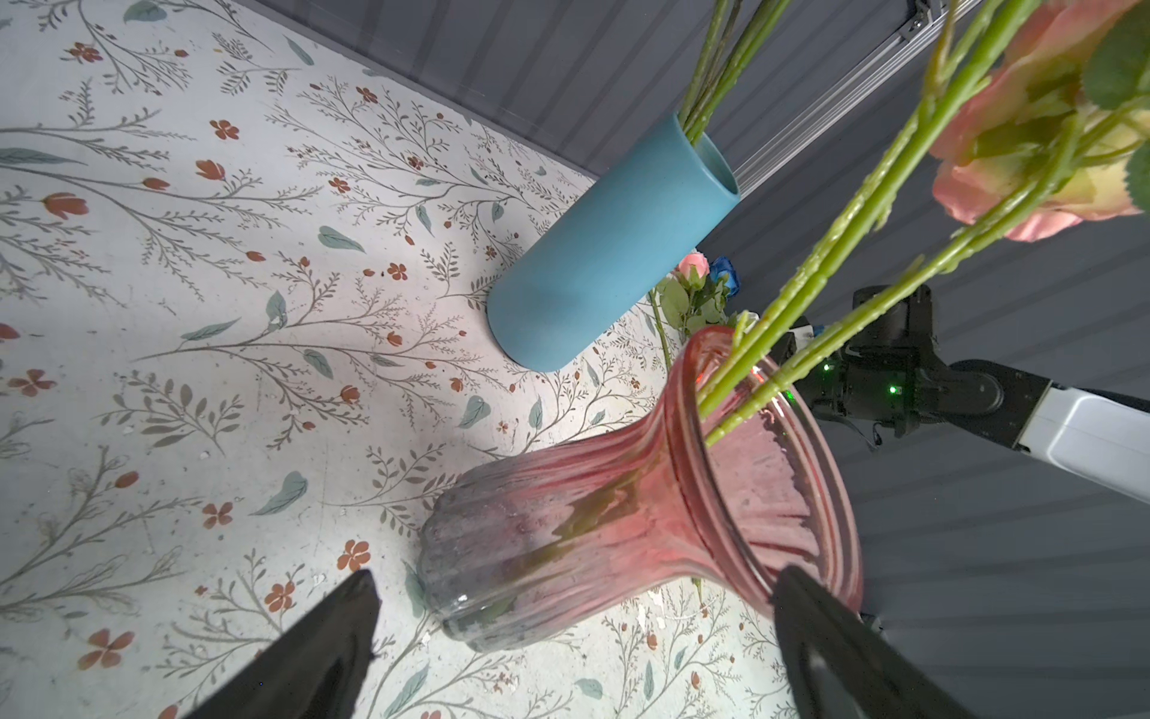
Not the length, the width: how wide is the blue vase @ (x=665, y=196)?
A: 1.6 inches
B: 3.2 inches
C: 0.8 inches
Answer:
B
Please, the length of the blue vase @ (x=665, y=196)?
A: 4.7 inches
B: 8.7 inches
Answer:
B
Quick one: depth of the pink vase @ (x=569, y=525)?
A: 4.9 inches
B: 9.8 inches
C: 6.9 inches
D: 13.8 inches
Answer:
C
